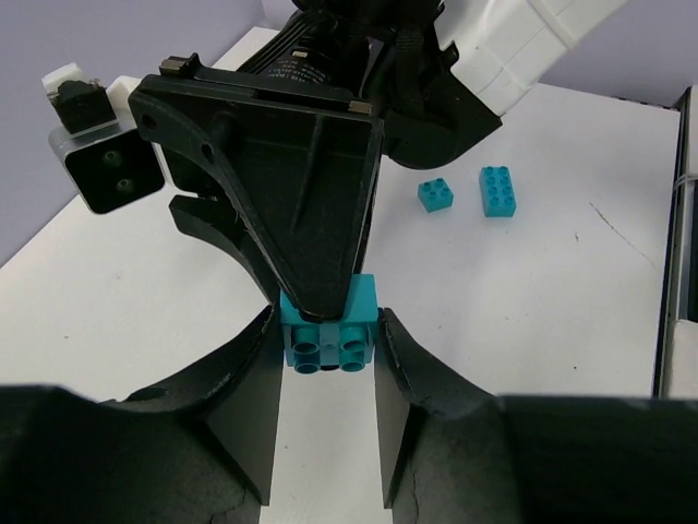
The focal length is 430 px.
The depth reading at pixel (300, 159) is 0.16 meters.
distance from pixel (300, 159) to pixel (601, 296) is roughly 0.40 meters
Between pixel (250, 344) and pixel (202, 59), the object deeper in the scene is pixel (202, 59).
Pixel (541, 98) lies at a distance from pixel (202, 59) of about 0.52 meters.
